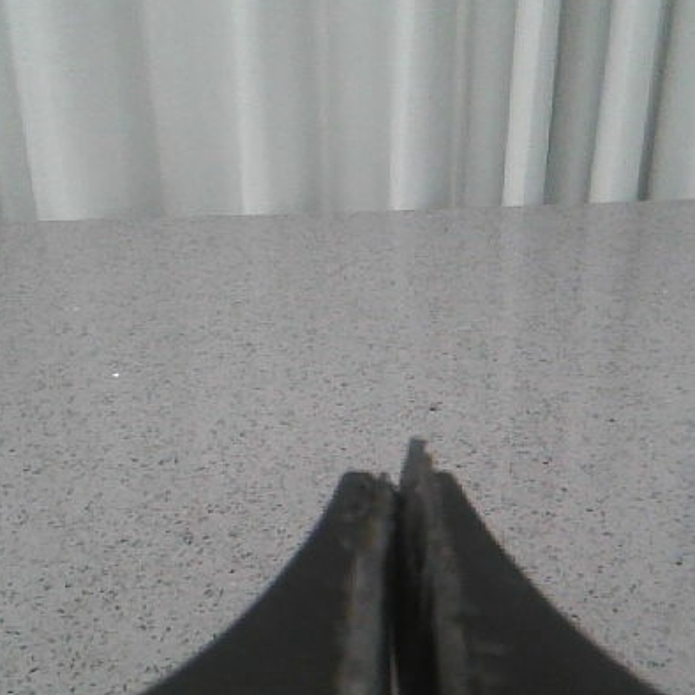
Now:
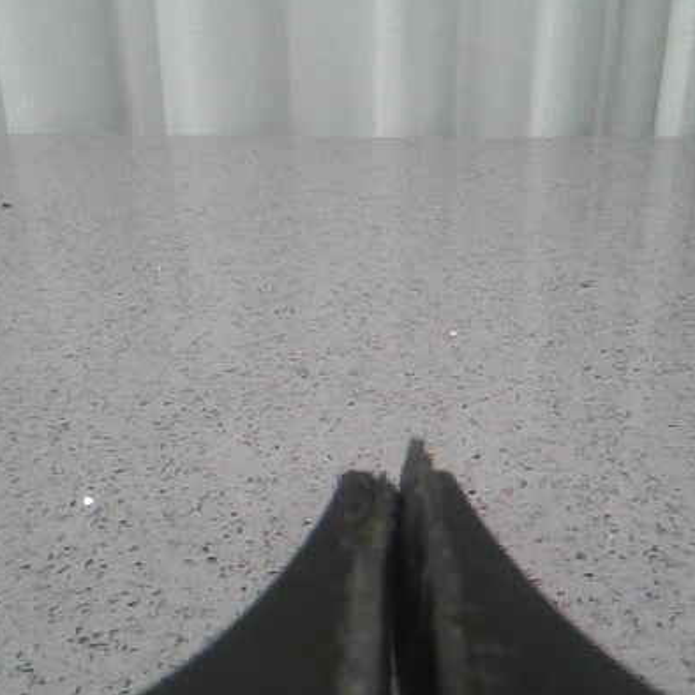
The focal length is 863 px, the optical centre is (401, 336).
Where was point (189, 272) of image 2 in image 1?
[75, 417]
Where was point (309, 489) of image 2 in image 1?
hidden
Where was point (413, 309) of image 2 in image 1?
[283, 451]
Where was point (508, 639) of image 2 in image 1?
on the gripper
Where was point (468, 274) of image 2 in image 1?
[332, 401]
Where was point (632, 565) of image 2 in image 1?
out of view
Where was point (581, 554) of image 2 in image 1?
out of view
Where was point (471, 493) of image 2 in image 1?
hidden
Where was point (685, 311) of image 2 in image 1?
[514, 437]
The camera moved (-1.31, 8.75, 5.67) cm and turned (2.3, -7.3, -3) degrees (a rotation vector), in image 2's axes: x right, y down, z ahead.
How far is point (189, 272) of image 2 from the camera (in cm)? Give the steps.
Match in image 1: (75, 417)
Lens distortion: small
Corrected for the turn = (75, 417) rotated by (-2.3, 7.3, 3) degrees = (190, 434)
Disparity in y = 434 - 272 = 162 px
Pixels from centre = 434 - 336 = 98 px
Depth = (focal length * move down - pixels from centre * move ahead) / disparity = (863 * 8.75 - 98 * 5.67) / 162 = (7551.25 - 555.66) / 162 = 6995.59 / 162 = 43.2 cm
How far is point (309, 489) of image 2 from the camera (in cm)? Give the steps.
Match in image 1: hidden, so can't triangulate
Estimated depth ≈ 26.3 cm
